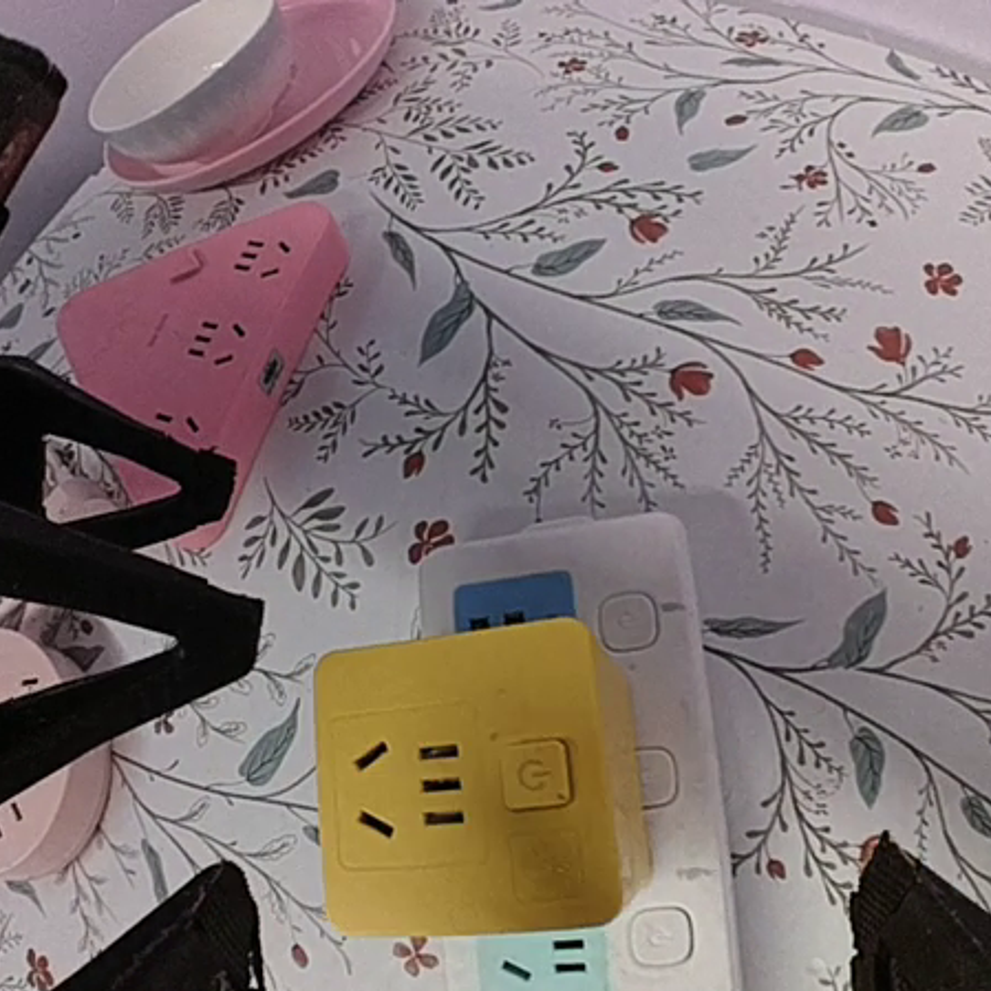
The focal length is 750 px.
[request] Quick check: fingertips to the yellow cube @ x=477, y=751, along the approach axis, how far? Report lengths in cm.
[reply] About 4.3 cm, forward only.
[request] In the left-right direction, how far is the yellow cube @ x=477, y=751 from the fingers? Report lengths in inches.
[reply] Should be 0.6 in left.
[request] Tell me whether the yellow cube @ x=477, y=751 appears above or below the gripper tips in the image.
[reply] In the image, the yellow cube @ x=477, y=751 is above the gripper tips.
